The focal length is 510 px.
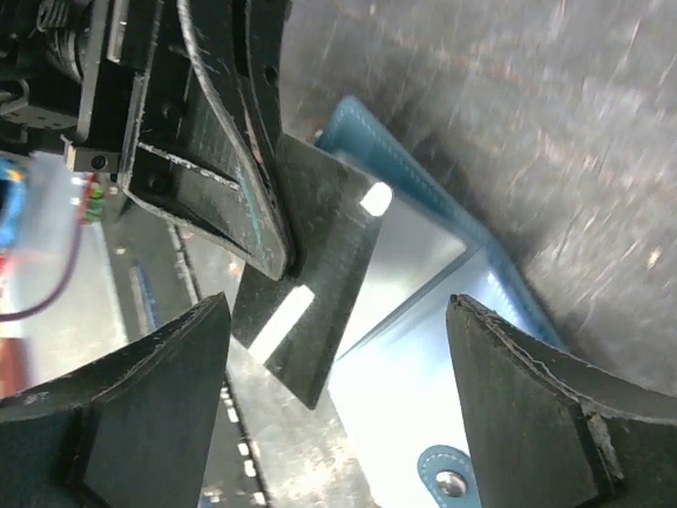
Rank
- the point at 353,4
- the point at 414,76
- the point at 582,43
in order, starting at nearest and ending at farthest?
the point at 582,43
the point at 414,76
the point at 353,4

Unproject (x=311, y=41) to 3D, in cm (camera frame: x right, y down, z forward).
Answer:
(-1.5, -11.6, 27.5)

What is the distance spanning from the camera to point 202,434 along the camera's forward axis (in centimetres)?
11.7

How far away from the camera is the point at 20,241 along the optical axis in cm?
78.6

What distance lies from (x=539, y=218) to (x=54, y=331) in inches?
23.70

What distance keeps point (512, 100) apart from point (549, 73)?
0.015m

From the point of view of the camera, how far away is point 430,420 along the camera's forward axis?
191 mm

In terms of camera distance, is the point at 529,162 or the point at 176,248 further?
the point at 176,248

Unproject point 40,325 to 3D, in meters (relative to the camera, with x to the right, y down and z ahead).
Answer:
(-0.385, 0.093, 0.656)

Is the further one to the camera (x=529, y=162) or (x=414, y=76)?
(x=414, y=76)

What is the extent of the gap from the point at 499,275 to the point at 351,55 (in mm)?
139

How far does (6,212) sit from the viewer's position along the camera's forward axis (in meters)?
0.814

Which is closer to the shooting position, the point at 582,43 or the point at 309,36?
the point at 582,43

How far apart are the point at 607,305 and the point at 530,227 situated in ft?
0.118

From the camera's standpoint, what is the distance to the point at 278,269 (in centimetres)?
17.7

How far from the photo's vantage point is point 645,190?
148 mm

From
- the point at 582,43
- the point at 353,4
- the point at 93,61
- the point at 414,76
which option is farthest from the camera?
the point at 353,4

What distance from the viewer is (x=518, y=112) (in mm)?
181

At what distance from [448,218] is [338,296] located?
0.058m

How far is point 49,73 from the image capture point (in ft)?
0.895

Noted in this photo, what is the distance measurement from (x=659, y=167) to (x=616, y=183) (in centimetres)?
1.2

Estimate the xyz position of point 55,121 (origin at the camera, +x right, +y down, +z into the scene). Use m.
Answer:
(-0.166, -0.078, 0.297)

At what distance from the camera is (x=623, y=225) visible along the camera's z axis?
15.2cm
